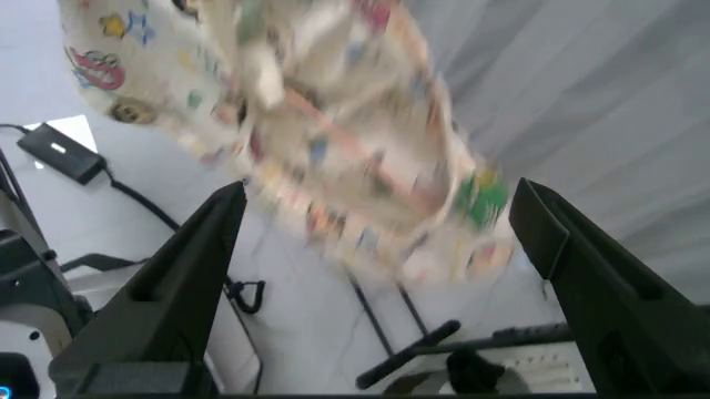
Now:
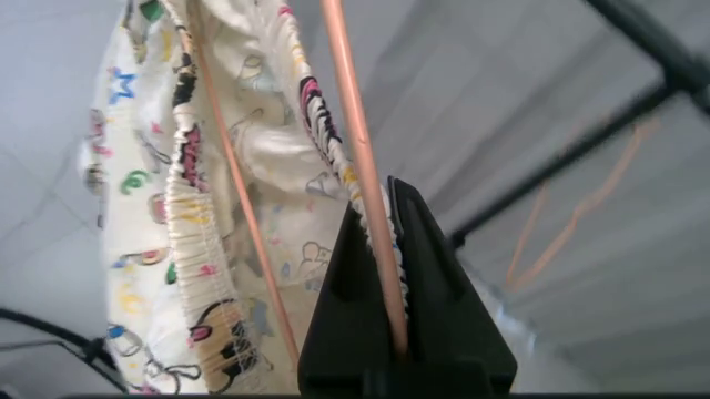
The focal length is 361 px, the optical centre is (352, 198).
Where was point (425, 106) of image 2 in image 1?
[604, 150]
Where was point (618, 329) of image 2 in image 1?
out of view
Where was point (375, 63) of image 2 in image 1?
[558, 92]
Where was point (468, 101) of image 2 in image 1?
[666, 157]
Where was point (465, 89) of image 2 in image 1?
[666, 142]
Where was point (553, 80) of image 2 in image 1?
out of view
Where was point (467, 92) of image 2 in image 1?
[668, 147]
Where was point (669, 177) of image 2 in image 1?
out of view
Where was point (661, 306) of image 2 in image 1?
out of view
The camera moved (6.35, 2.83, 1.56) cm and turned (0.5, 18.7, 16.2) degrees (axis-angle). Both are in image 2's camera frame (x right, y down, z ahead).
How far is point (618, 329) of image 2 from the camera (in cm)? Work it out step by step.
Same point in image 1: out of view, so can't triangulate
Estimated depth ≈ 124.8 cm
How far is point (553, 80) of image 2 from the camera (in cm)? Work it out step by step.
Same point in image 1: out of view, so can't triangulate
Estimated depth ≈ 98.1 cm
